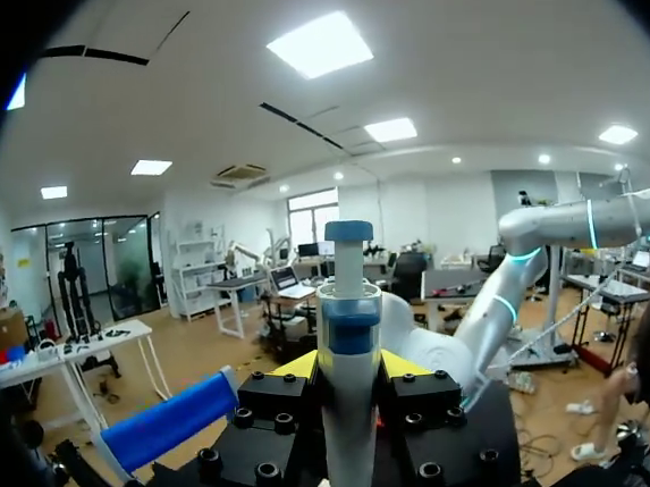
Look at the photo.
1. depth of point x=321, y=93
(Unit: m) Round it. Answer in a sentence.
The camera's distance to point x=321, y=93 comes out to 2.0 meters.
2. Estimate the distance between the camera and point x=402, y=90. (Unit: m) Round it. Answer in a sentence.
Looking through the camera, point x=402, y=90 is about 1.9 meters away.
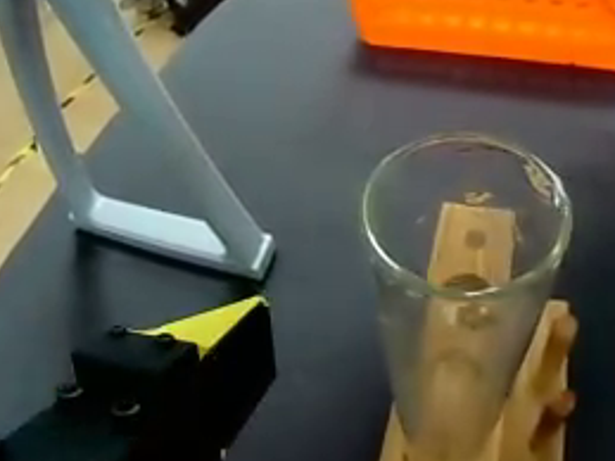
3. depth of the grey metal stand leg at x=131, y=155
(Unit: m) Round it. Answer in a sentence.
The camera's distance to the grey metal stand leg at x=131, y=155 comes out to 0.4 meters.
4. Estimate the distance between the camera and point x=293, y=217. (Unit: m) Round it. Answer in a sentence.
Looking through the camera, point x=293, y=217 is about 0.3 meters away.
